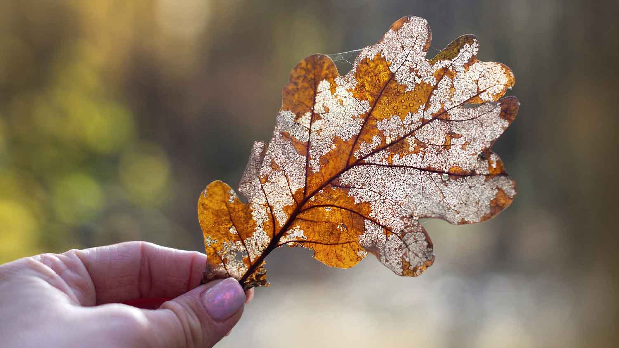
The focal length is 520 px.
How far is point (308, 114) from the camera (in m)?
0.16
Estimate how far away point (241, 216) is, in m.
0.17
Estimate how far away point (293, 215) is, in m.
0.17
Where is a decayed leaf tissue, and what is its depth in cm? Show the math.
Pixel: (369, 160)
Endpoints: (208, 251), (512, 76)
Size in the image = sqrt((512 - 208)^2 + (251 - 76)^2) = 351 px
Actual size: about 11.0 cm
Distance from the camera = focal length * actual size / size in the image = 520 * 11.0 / 351 = 16.3 cm
